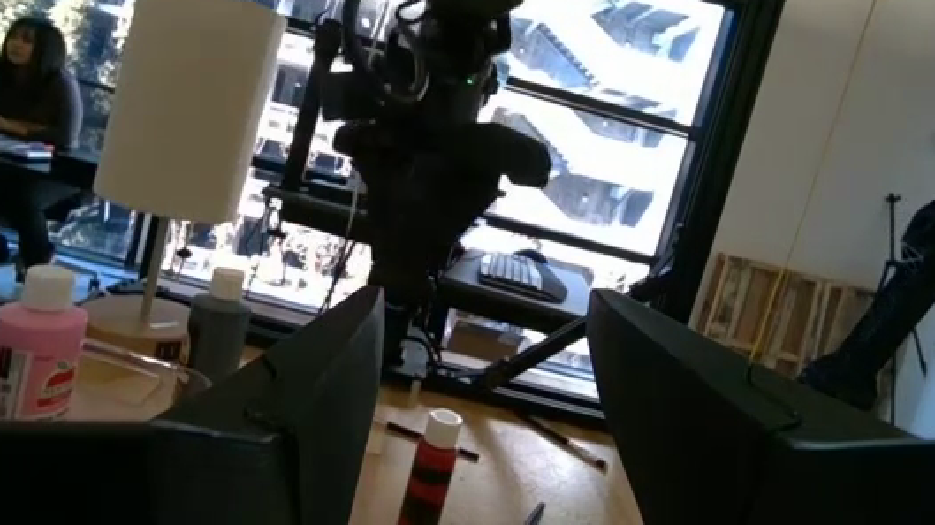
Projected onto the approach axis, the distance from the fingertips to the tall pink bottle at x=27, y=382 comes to 0.194 meters.
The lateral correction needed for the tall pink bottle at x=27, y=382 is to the left.
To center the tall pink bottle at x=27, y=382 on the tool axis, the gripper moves 0.259 meters left and 0.162 meters down.
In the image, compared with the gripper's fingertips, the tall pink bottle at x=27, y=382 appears lower.
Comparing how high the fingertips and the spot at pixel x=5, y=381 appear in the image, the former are higher.
